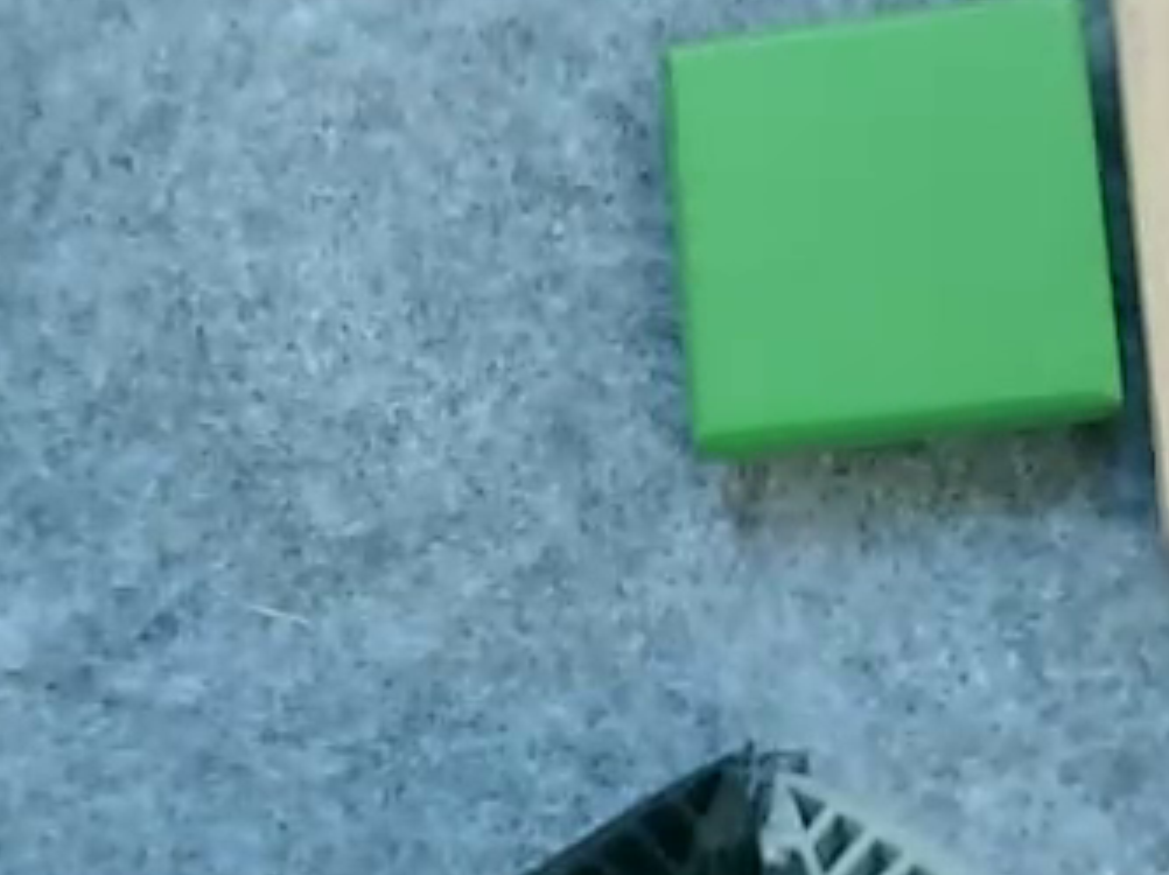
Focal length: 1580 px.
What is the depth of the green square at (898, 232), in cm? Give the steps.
Real size ≈ 3.4 cm
Endpoints: (876, 15), (919, 436)
Size in pixels = √((919 - 876)² + (436 - 15)²) = 423 px
Distance = focal length · real size / size in pixels = 1580 · 3.4 / 423 = 12.7 cm
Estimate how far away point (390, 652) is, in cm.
13.6
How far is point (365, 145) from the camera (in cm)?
14.0
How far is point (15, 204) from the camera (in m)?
0.144
